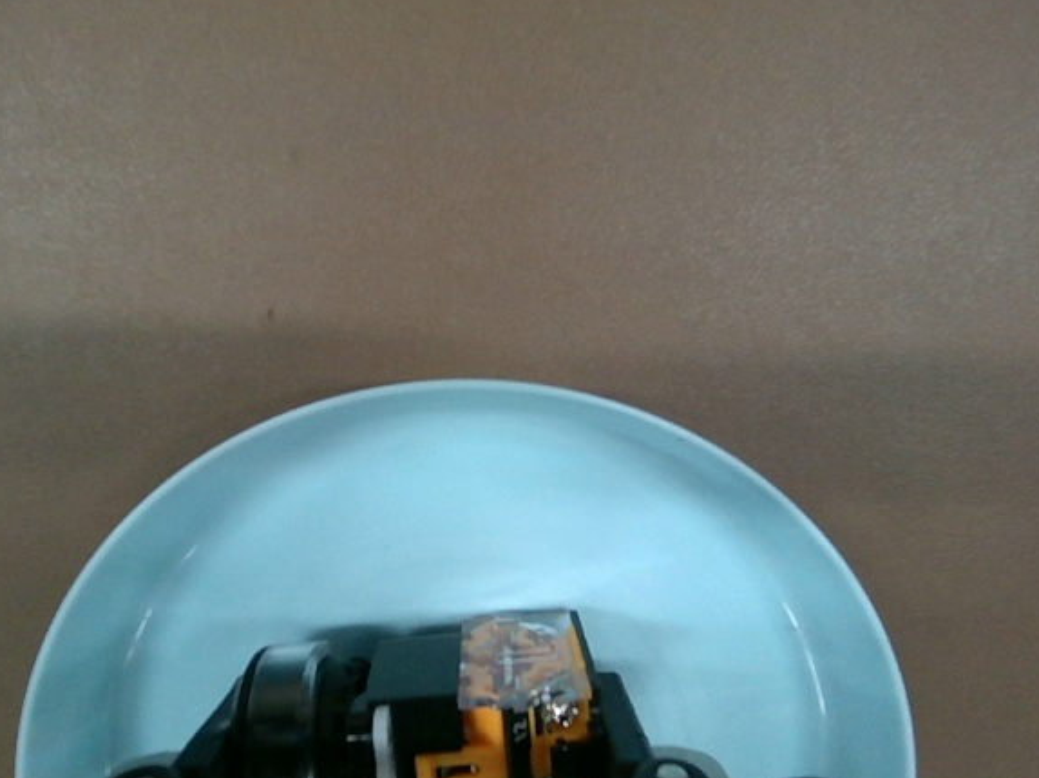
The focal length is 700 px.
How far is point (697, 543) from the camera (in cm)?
15.1
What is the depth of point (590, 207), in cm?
14.3
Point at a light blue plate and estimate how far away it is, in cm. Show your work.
Pixel: (404, 505)
Edges: (71, 590), (874, 613)
Apparent size = √((874 − 71)² + (613 − 590)²) = 803 px
Actual size ≈ 15.8 cm
Depth = focal length × actual size ÷ apparent size = 700 × 15.8 ÷ 803 = 13.8 cm
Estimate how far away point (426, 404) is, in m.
0.14
